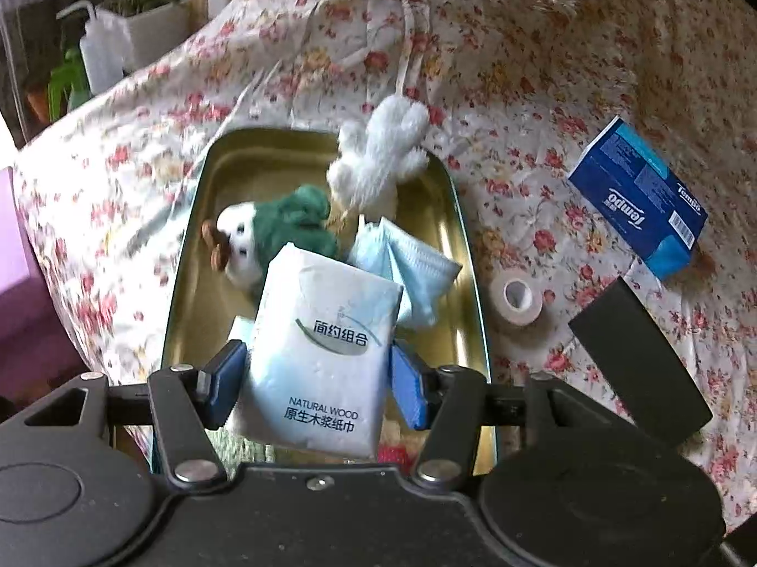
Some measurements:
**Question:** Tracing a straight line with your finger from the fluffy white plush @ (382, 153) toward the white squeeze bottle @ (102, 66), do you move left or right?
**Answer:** left

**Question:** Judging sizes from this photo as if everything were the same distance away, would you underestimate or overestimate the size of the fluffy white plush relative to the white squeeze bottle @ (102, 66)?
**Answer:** overestimate

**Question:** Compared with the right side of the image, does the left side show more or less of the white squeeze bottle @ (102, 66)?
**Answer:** more

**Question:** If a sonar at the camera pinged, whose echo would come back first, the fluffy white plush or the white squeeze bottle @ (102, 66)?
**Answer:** the fluffy white plush

